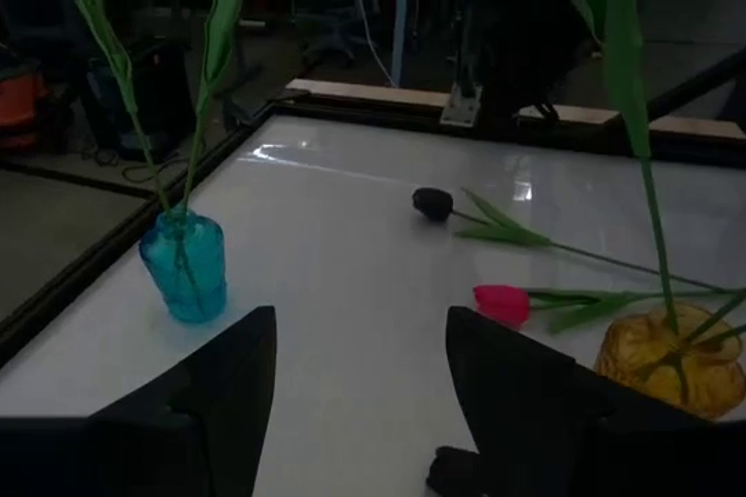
Prompt: Which way along the image's horizontal axis does the yellow vase need to go to meet the red flower? Reply with left or right.
Options: left | right
Response: left

Prompt: which way vertically in the image should the gripper go to back away from the yellow vase, down or up?
Options: up | down
Response: up

